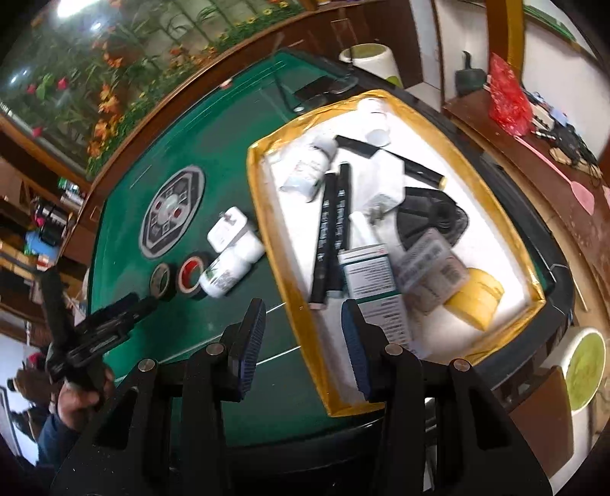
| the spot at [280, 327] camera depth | 0.215 metres. |
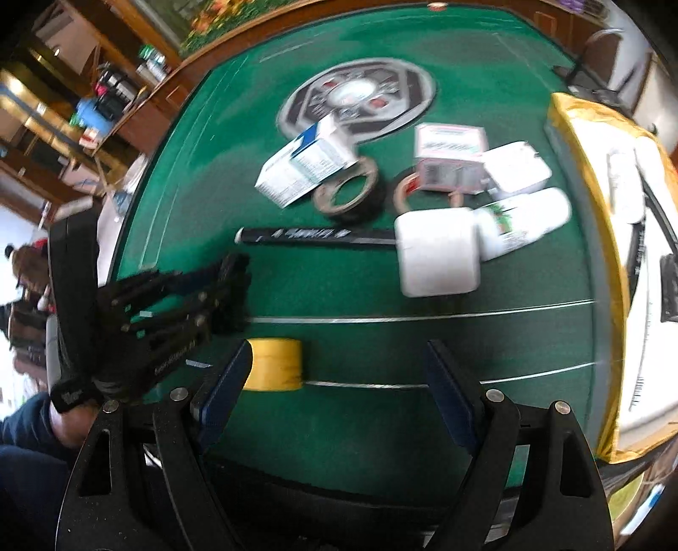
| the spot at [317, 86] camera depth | 0.283 metres. |
